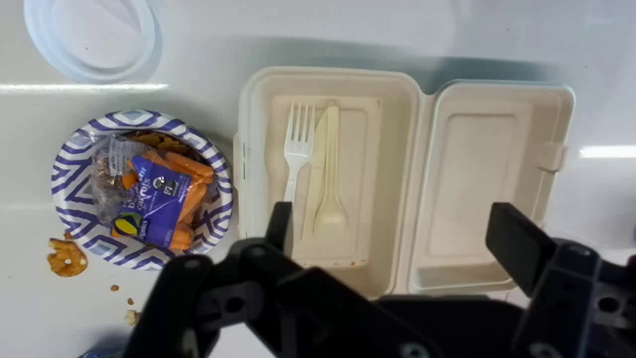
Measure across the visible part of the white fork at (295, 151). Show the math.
Physical size ~ 2.7 cm
Edge pixels: (283, 150), (311, 154)
Apparent size = sqrt((311 - 283)**2 + (154 - 150)**2) = 28 px
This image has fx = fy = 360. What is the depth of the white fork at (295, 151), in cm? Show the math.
Distance = focal length * physical size / apparent size = 360 * 2.7 / 28 = 34.7 cm
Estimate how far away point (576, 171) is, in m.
0.402
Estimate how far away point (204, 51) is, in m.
0.316
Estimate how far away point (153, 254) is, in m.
0.342
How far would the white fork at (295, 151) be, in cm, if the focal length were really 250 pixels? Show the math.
Distance = focal length * physical size / apparent size = 250 * 2.7 / 28 = 24.1 cm
